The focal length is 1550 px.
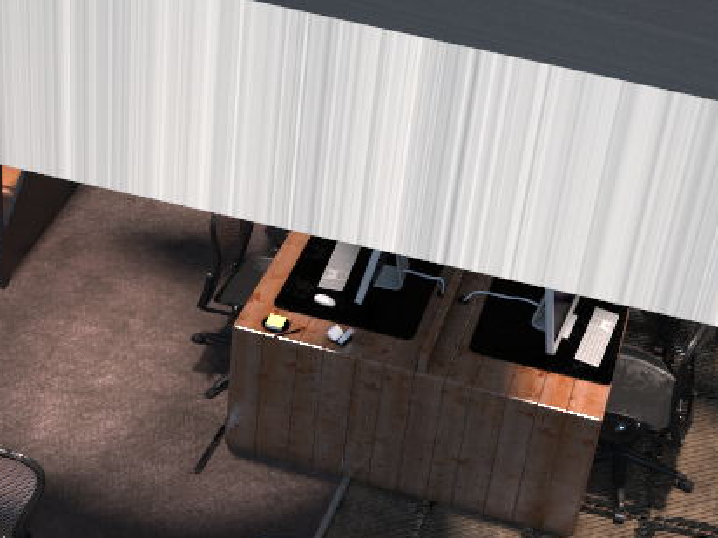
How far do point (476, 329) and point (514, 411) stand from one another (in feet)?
1.67

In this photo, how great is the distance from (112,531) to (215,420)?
2.92 ft

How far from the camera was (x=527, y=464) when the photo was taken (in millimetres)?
7124

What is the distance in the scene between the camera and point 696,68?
0.35 metres

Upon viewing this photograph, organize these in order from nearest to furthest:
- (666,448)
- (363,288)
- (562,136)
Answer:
1. (562,136)
2. (363,288)
3. (666,448)

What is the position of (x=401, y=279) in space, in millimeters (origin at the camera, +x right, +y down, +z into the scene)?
(209, 50, 7470)

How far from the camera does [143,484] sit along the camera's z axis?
7.33 metres

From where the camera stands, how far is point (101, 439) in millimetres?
7549

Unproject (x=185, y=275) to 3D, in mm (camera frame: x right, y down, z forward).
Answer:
(-952, 37, 8667)

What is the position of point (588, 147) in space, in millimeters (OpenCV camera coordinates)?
(53, -28, 352)

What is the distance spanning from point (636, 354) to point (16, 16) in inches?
292

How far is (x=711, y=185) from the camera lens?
13.7 inches

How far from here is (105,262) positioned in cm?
871

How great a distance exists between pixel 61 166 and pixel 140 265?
840 centimetres

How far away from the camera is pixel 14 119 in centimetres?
39

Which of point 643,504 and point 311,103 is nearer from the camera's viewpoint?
point 311,103

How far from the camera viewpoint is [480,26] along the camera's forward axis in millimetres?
355

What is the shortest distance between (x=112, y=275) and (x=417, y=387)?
228 centimetres

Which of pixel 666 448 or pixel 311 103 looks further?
pixel 666 448

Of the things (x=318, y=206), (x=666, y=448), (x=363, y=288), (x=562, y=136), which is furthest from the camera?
(x=666, y=448)

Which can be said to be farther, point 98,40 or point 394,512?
point 394,512

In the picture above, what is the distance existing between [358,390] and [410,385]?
0.86ft

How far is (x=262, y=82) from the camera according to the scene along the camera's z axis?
0.36 meters
